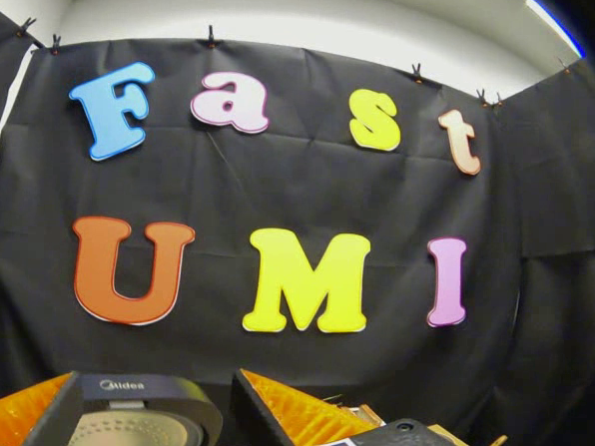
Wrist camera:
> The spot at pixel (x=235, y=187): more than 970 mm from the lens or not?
nope
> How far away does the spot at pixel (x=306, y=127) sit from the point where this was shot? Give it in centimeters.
From the viewpoint of this photo, the spot at pixel (x=306, y=127) is 87.4 cm away.
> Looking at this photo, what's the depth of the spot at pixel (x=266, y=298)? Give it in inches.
The spot at pixel (x=266, y=298) appears at a camera distance of 28.3 in.
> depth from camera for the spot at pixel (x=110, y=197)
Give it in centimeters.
The spot at pixel (x=110, y=197) sits 66.0 cm from the camera.
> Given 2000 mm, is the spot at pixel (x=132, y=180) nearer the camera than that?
yep
